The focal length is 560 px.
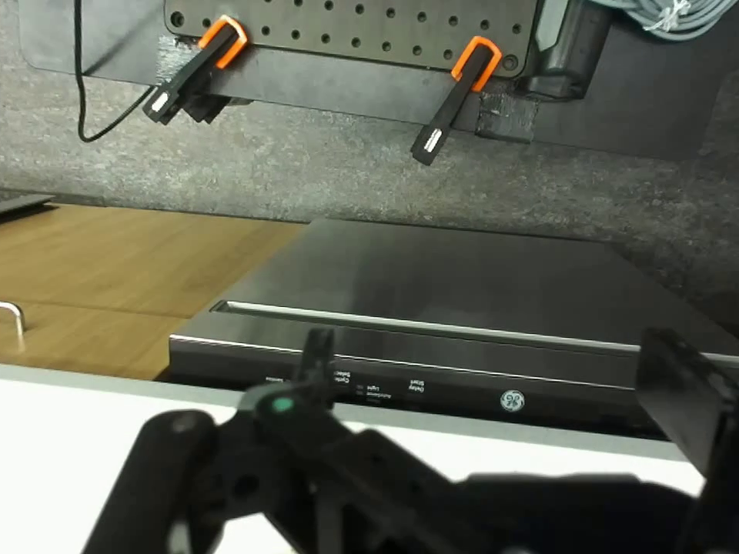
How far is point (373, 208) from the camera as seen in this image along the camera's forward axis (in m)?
1.310

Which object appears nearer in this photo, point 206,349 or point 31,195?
point 206,349

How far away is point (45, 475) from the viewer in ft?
1.714

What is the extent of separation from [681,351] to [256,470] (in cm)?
10.4

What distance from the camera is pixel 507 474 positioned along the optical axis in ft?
1.507

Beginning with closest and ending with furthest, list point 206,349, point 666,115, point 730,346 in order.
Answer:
point 666,115 → point 206,349 → point 730,346

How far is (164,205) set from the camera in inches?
54.23

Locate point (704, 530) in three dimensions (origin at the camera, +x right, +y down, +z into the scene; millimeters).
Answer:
(44, 33, 73)

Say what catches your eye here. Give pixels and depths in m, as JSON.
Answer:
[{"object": "dishwasher", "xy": [447, 278], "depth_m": 0.818}]

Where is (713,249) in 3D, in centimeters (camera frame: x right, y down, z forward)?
(77.6, -6.2, 126.9)

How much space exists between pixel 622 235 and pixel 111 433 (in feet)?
3.730

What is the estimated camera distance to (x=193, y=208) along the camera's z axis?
4.491 ft

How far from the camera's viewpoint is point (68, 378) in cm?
51.0

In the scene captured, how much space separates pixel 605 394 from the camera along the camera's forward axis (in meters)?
0.495

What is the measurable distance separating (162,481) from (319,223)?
110.6 centimetres

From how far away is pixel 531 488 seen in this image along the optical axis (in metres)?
0.094

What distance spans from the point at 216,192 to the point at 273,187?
0.142 m

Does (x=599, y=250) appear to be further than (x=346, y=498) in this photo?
Yes
